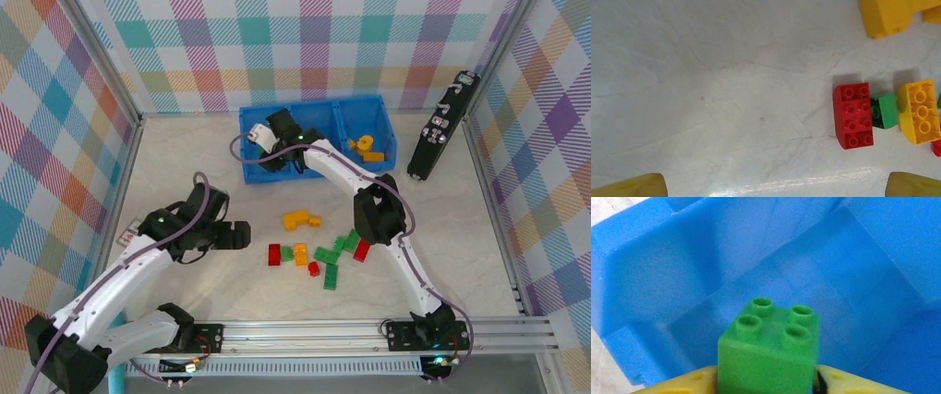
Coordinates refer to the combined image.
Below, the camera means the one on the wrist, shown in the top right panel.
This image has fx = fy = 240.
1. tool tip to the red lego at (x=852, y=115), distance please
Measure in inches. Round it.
6
